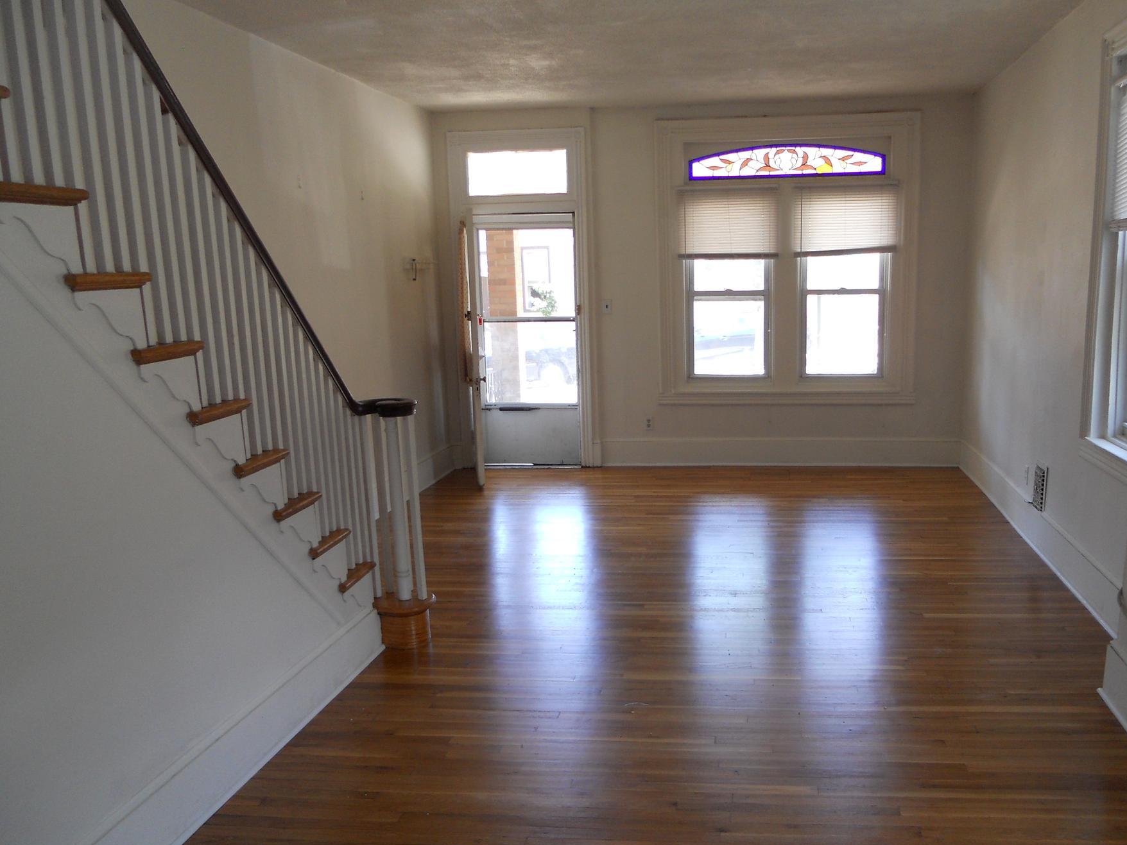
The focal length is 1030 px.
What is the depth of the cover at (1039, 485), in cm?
563.7
